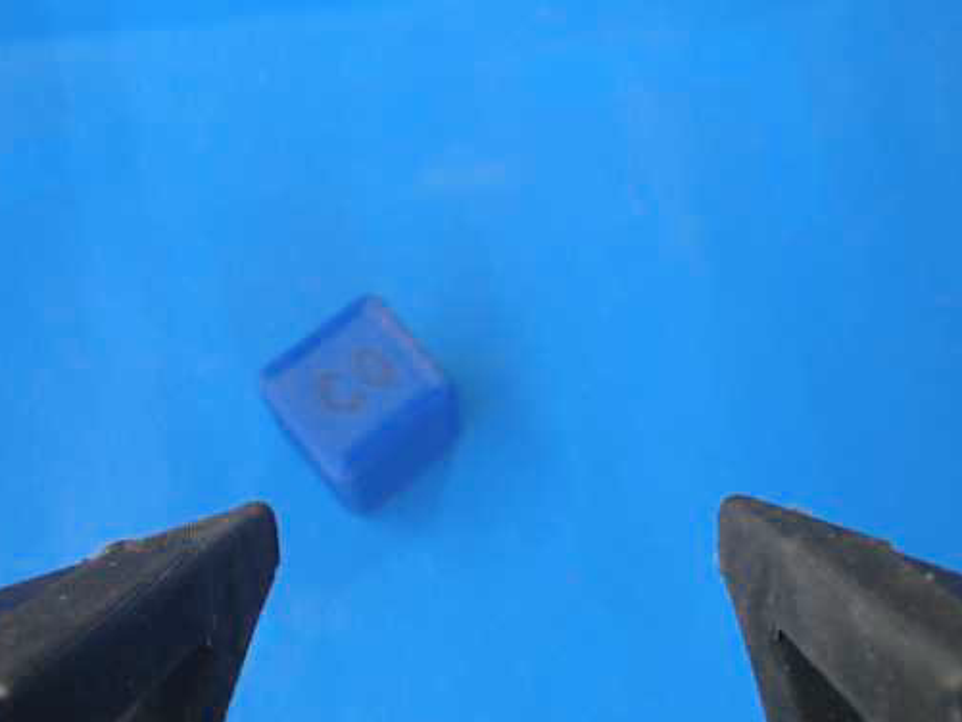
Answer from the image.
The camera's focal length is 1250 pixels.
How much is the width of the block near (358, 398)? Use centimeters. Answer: approx. 4.3 cm
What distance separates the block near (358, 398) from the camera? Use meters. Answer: approx. 0.336 m
